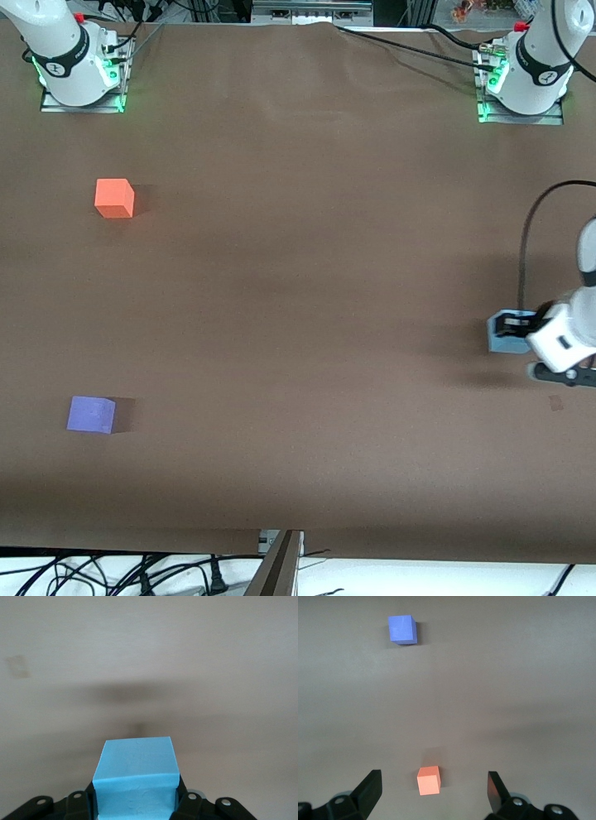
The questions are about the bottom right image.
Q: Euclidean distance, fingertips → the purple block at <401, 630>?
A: 408 millimeters
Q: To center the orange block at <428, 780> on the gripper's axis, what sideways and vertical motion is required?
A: 45 millimeters to the left, 199 millimeters down
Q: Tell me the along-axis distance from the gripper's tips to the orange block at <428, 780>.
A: 360 millimeters
